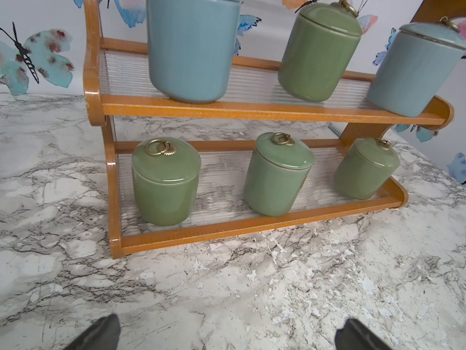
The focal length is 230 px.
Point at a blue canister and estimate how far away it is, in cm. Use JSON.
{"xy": [191, 10], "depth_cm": 16.5}
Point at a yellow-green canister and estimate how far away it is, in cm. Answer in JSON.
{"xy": [371, 160], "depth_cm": 35.9}
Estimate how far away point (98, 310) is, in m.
0.232
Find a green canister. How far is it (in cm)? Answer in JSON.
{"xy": [166, 162], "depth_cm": 24.3}
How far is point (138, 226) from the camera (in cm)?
29.3
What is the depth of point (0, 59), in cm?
38.3
